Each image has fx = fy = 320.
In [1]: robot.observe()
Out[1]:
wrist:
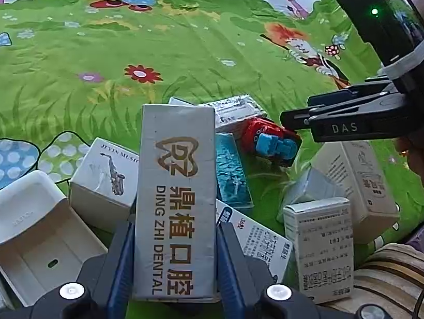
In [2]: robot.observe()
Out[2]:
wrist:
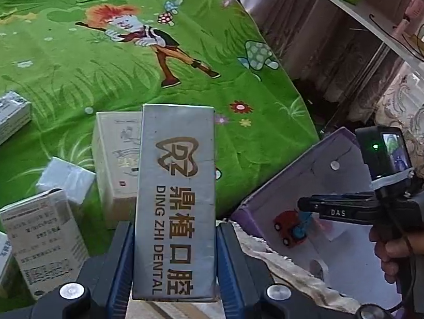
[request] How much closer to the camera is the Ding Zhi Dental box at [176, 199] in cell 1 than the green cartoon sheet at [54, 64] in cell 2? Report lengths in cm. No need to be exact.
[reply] 28 centimeters.
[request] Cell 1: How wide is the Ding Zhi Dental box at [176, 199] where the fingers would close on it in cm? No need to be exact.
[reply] 3 centimeters.
